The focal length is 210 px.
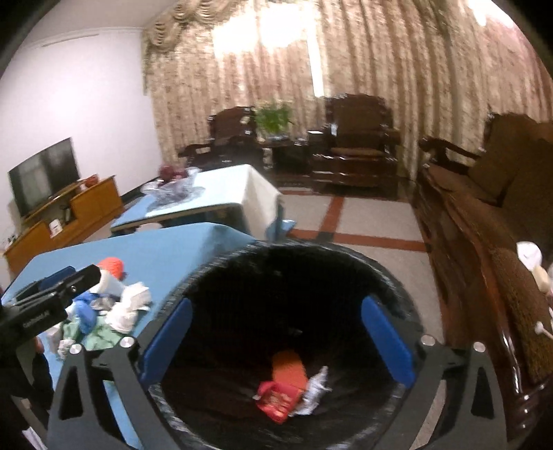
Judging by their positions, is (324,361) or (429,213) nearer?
(324,361)

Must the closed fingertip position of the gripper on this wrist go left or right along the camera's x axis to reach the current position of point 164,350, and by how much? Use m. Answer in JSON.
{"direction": "left", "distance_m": 0.051}

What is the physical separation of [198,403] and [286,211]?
1.59 metres

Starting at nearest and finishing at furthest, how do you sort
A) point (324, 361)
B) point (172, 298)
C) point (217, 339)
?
point (172, 298) → point (217, 339) → point (324, 361)

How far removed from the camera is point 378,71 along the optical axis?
1653 millimetres

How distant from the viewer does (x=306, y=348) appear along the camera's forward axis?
0.40 metres

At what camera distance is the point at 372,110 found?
182.5cm

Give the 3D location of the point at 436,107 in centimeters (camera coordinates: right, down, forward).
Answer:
(181.0, -145.2, 155.4)

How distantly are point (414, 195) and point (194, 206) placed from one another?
1568mm

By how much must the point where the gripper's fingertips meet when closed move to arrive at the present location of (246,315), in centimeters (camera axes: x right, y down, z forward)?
(-5.6, 10.9, 24.3)

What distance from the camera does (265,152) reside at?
240.2 centimetres

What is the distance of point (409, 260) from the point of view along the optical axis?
1.00 meters

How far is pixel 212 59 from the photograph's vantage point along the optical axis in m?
2.22

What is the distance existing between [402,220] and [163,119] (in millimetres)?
4004

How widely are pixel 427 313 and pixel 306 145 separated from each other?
1.77m

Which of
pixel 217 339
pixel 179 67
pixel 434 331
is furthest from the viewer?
pixel 179 67

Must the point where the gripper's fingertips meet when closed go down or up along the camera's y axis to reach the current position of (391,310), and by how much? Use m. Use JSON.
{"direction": "down", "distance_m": 0.054}

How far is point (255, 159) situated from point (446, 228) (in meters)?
2.18

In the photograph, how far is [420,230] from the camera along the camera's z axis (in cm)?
123.2

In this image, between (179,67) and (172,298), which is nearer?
(172,298)

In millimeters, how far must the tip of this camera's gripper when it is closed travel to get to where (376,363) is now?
215

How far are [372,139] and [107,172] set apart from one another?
147.98 inches

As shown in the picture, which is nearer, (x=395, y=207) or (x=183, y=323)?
(x=183, y=323)

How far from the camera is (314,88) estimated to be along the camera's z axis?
2.06 metres

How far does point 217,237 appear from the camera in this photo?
0.52m

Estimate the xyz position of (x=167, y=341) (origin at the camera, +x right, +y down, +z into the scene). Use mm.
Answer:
(-50, 48, 79)

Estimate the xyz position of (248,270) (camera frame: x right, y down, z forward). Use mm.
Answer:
(-47, 56, 350)
